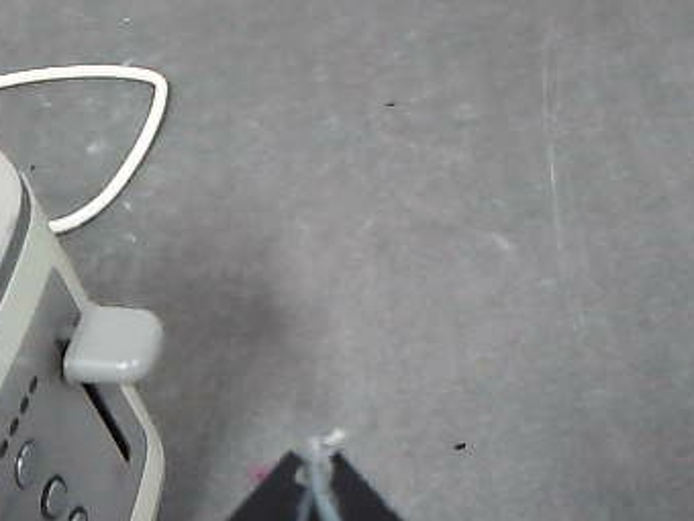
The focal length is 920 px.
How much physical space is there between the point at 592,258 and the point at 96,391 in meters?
0.259

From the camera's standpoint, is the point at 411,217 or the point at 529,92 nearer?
the point at 411,217

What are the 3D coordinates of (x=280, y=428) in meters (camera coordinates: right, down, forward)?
(-0.030, 0.077, 0.419)

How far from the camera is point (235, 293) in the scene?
0.477 metres

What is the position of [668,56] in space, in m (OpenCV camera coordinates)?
(0.191, -0.121, 0.558)

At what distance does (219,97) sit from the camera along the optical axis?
59.0 centimetres

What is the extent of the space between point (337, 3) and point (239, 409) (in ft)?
1.084

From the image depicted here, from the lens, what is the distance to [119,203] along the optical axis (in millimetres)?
536

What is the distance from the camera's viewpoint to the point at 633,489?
37.8 centimetres

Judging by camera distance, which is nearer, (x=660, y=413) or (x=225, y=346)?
(x=660, y=413)

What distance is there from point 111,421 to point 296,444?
107 millimetres

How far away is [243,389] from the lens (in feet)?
1.428

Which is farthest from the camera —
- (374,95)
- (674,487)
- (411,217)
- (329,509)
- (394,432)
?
(374,95)

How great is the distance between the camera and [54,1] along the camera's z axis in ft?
2.275

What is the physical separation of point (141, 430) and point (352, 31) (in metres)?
0.350

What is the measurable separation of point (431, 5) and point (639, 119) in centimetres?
17.6

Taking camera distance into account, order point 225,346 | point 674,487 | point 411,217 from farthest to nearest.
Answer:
point 411,217
point 225,346
point 674,487

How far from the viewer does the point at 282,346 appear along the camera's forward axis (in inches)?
17.70

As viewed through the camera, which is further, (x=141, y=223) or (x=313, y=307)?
(x=141, y=223)

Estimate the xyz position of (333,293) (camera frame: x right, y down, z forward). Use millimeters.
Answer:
(-7, 17, 469)

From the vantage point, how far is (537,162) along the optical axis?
1.683 ft

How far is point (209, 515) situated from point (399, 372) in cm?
10.8

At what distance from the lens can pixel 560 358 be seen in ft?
1.392
